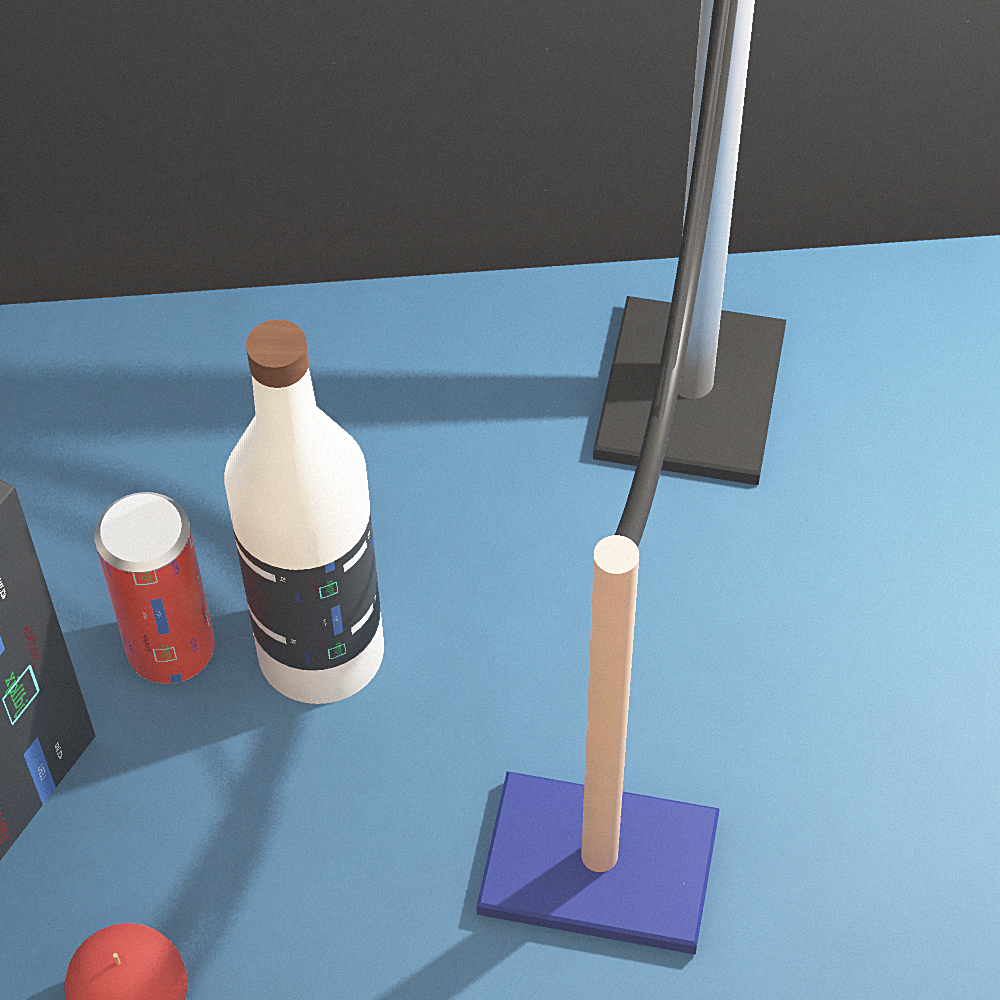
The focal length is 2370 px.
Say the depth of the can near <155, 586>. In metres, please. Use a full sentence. The depth at the can near <155, 586> is 1.32 metres.
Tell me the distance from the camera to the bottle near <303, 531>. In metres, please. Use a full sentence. Measured from the camera, the bottle near <303, 531> is 1.25 metres away.
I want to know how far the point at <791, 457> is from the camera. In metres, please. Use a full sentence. Looking through the camera, the point at <791, 457> is about 1.50 metres away.
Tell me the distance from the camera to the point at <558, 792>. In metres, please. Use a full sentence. The point at <558, 792> lies at roughly 1.35 metres from the camera.
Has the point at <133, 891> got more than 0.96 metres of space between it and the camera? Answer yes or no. Yes
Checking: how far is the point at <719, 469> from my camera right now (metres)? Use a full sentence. Relative to the camera, the point at <719, 469> sits at a depth of 1.48 metres.
